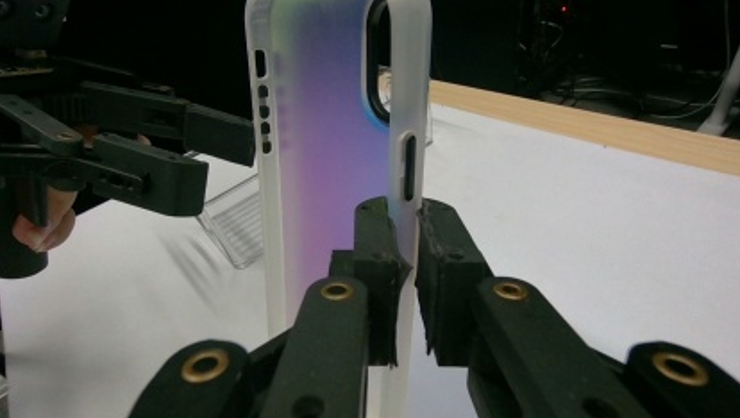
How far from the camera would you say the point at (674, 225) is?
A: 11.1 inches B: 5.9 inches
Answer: A: 11.1 inches
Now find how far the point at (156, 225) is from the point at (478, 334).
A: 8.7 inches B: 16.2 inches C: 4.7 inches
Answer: B: 16.2 inches
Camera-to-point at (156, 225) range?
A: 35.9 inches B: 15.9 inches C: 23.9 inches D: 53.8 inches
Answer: B: 15.9 inches
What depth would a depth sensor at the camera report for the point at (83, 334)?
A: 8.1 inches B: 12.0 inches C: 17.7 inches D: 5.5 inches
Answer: B: 12.0 inches
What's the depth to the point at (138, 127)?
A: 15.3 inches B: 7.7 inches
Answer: B: 7.7 inches
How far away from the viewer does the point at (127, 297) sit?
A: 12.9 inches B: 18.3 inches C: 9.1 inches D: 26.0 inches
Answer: A: 12.9 inches
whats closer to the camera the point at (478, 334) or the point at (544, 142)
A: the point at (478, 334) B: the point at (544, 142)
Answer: A: the point at (478, 334)
